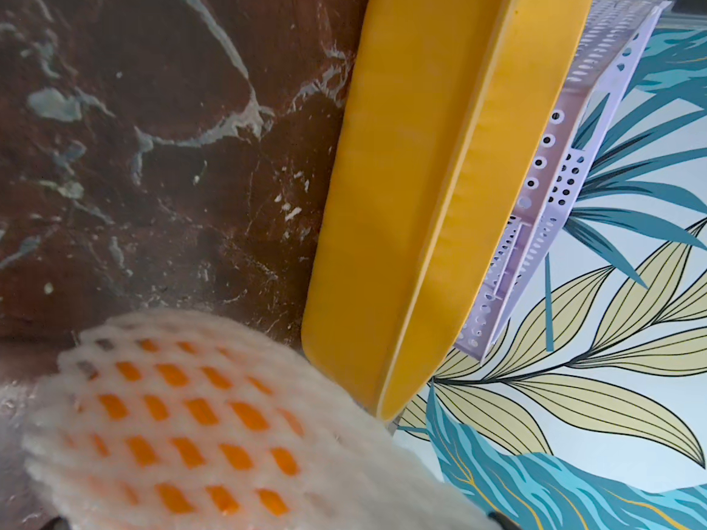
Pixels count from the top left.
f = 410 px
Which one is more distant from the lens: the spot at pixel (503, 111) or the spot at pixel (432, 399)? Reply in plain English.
Between the spot at pixel (503, 111) and the spot at pixel (432, 399), the greater distance from the camera belongs to the spot at pixel (432, 399).

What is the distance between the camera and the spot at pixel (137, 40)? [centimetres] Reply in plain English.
The spot at pixel (137, 40) sits 10.9 centimetres from the camera.

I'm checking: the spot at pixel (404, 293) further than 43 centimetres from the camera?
Nope

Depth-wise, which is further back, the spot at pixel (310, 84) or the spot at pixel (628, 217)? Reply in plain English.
Checking the spot at pixel (310, 84) against the spot at pixel (628, 217), the farther from the camera turns out to be the spot at pixel (628, 217).

